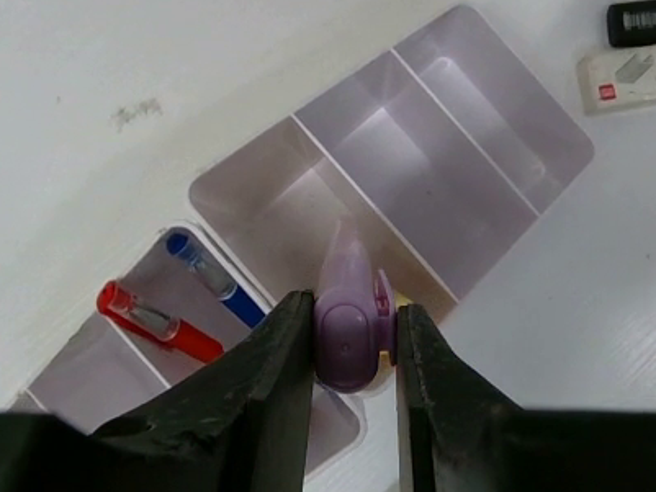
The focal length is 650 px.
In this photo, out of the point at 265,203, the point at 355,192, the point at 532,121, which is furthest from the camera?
the point at 265,203

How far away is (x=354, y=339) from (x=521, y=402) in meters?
0.241

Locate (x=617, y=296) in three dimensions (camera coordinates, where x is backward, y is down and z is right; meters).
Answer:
(-0.340, 0.028, 0.159)

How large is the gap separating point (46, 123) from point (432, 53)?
209 mm

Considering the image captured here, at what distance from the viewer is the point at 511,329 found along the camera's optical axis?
342 millimetres

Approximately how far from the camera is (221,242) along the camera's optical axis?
215 millimetres

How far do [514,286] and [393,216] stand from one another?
3.00 inches

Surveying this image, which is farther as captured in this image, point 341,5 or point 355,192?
point 341,5

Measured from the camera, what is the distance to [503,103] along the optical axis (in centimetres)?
31.9

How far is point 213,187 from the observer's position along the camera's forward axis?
22.5 cm

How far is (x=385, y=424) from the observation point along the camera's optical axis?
0.345m

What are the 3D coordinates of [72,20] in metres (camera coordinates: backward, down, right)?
(-0.356, -0.122, -0.137)

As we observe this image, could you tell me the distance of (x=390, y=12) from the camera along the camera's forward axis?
349mm

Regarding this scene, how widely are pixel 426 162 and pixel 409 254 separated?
12.2 centimetres

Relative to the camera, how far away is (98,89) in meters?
0.355

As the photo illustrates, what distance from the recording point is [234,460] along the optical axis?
0.248 ft

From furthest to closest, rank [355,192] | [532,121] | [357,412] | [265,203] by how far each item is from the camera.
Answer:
[265,203] > [532,121] > [355,192] > [357,412]

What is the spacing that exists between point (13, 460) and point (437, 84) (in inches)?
12.84

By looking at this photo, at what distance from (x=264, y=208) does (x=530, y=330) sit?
0.158 meters

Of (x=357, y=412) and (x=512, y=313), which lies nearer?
(x=357, y=412)

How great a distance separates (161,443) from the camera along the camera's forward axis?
0.067 metres

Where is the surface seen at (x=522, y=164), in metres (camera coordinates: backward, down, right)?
(-0.335, -0.044, 0.104)

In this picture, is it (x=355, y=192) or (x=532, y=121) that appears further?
(x=532, y=121)
